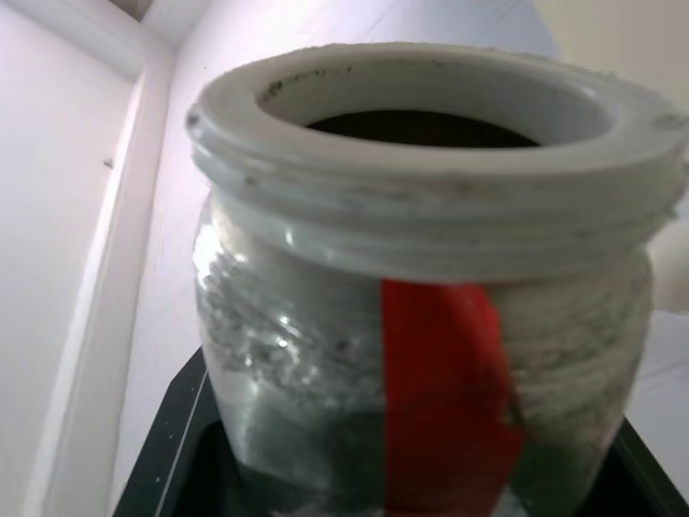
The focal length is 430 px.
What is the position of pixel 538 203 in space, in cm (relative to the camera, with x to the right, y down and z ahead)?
(4.2, -1.2, 9.2)

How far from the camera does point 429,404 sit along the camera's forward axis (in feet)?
0.18

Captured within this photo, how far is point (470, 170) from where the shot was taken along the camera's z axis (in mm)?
86

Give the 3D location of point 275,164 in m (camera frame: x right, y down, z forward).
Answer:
(-0.015, -0.020, 0.091)

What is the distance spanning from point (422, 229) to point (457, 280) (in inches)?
0.47

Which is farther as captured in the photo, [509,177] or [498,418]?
[509,177]

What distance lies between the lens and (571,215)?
0.10 m

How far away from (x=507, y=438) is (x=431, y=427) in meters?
0.01

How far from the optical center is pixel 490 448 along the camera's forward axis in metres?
0.06

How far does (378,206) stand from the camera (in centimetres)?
8.3

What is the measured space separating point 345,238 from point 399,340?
0.03 m

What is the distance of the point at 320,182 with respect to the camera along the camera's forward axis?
3.39 inches

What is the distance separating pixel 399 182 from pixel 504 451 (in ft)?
0.16

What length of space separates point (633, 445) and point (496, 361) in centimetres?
2.3

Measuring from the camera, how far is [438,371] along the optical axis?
5.8cm

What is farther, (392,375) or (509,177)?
(509,177)

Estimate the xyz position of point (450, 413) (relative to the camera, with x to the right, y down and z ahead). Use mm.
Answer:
(14, 20, 55)

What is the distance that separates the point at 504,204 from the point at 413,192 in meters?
0.02

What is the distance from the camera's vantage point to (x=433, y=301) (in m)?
0.07

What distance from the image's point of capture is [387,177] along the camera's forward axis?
0.08 m

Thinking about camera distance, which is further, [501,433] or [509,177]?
[509,177]
